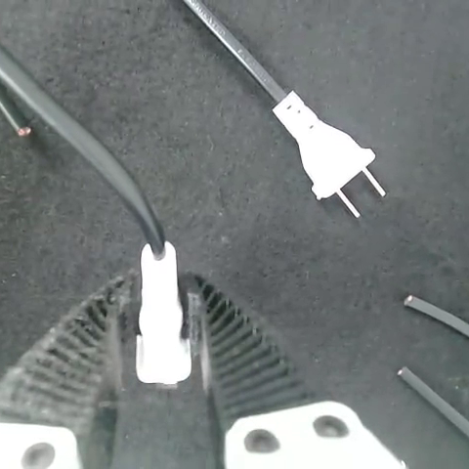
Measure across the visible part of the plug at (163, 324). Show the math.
Physical size ≈ 3.3 cm
Endpoints: (163, 256), (163, 383)
Size in pixels = 383 - 256 = 127 px
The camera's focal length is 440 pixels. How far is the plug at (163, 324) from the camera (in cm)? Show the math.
Distance from the camera = focal length × physical size / size in pixels = 440 × 3.3 / 127 = 11.4 cm
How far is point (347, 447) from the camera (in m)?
0.073
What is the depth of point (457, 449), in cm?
17.4
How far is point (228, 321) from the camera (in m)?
0.106
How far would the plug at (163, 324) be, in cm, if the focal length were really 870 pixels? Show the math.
Distance from the camera = focal length × physical size / size in pixels = 870 × 3.3 / 127 = 22.6 cm
